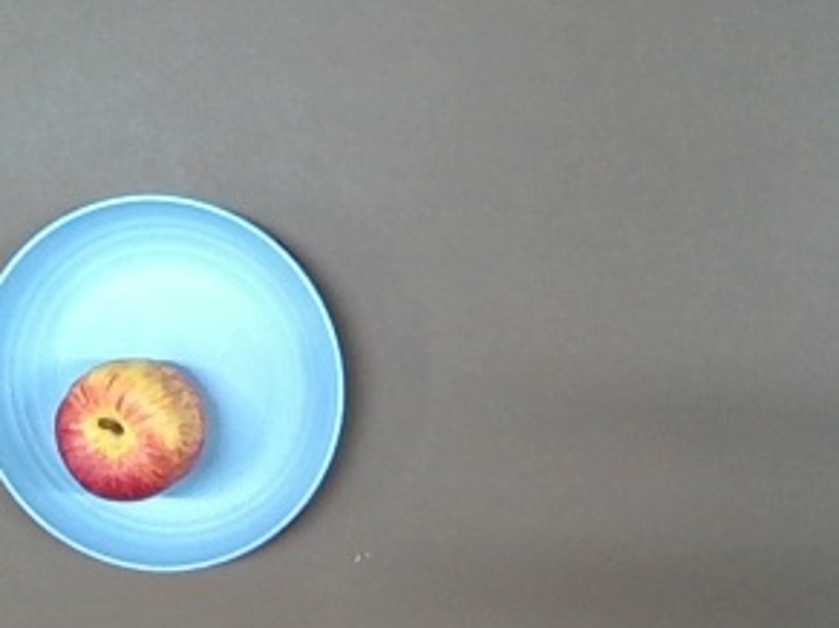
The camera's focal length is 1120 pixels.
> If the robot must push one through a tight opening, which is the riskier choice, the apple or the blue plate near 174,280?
The blue plate
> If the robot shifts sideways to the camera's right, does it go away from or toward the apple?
Away from
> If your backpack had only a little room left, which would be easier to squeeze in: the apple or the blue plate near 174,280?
The apple
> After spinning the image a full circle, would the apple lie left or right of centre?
Left
